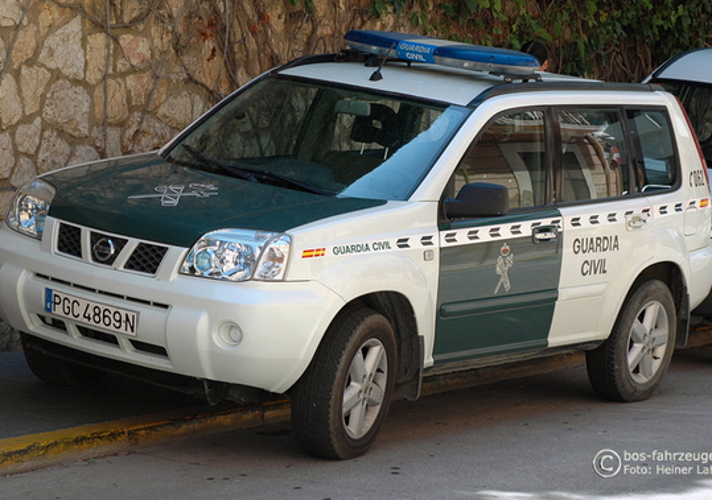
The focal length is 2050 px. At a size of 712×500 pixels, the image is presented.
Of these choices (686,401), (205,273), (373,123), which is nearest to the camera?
(205,273)

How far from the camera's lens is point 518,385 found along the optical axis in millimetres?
13781

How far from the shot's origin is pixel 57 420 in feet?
33.7

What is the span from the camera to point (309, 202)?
32.1ft

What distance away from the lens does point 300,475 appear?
9.53 metres

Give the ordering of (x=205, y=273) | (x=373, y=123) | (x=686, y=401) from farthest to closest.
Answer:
1. (x=686, y=401)
2. (x=373, y=123)
3. (x=205, y=273)

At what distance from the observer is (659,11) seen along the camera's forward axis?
23.0 m

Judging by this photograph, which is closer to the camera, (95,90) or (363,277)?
(363,277)

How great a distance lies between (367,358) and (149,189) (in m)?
1.38

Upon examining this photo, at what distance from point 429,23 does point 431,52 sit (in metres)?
7.74

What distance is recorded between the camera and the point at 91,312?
939cm

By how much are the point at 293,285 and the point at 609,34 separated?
1384 cm

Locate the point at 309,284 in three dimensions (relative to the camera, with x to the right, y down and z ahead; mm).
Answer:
(-205, 153, 9119)

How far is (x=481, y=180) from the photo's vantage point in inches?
422

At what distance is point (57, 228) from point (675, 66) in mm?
9297

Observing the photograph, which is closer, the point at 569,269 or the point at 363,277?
the point at 363,277

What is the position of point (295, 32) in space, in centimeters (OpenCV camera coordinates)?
(-49, -175, 1651)

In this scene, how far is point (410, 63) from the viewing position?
469 inches

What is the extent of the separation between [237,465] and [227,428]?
3.61ft

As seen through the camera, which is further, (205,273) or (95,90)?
(95,90)

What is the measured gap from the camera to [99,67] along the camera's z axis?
45.9 ft

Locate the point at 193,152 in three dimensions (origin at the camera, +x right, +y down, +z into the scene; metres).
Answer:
(-0.90, -0.54, 11.35)

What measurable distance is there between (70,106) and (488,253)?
424cm
